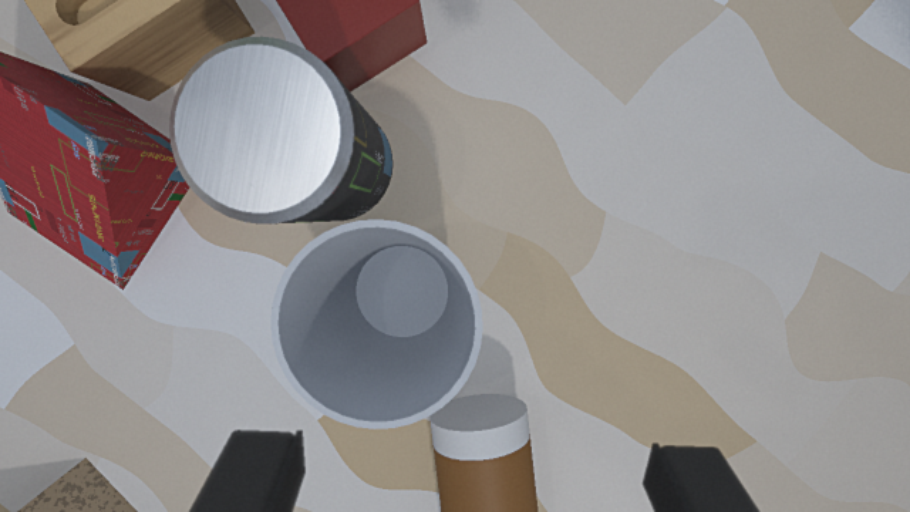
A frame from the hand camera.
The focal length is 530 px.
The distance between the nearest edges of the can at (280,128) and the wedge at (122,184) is 4 cm.
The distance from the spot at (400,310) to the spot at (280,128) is 15 cm.
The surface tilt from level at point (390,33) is 90 degrees.
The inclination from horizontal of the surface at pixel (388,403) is 82 degrees.
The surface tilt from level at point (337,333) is 82 degrees.
